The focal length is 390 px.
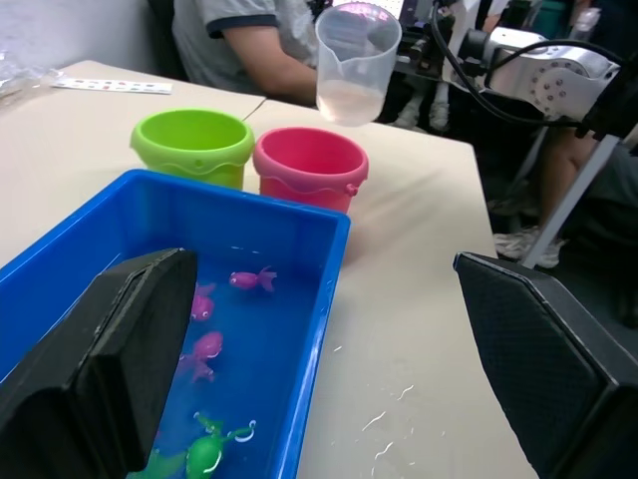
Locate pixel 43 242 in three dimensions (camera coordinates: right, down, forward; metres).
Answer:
(-0.167, 0.002, 0.237)

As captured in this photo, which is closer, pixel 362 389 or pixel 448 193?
pixel 362 389

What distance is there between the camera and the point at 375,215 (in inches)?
17.97

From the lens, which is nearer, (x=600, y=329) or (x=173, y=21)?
(x=600, y=329)

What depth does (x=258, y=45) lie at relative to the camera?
80.7cm

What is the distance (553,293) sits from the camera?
0.069 metres

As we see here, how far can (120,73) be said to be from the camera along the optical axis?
711mm

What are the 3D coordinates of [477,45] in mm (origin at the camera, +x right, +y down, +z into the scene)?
(152, -185, 369)

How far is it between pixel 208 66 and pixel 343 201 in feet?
2.255

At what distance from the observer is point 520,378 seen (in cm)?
7.0

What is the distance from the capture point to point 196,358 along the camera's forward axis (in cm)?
24.9

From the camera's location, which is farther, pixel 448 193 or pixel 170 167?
pixel 448 193

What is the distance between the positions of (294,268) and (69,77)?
0.609 meters

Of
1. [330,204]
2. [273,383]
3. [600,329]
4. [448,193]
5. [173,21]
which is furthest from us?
[173,21]

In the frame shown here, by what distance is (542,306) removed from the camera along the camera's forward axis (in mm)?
67

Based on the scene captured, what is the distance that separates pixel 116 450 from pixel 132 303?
0.076ft

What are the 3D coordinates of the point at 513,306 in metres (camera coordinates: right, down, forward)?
(0.037, 0.013, 0.073)

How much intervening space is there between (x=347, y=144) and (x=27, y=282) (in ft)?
0.958

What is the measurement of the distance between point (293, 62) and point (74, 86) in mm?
421

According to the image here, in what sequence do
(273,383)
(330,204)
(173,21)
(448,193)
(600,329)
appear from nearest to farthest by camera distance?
(600,329) < (273,383) < (330,204) < (448,193) < (173,21)

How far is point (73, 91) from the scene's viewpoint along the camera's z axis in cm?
63.4

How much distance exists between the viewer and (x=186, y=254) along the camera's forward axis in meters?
0.089

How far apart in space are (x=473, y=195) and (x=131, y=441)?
528 millimetres
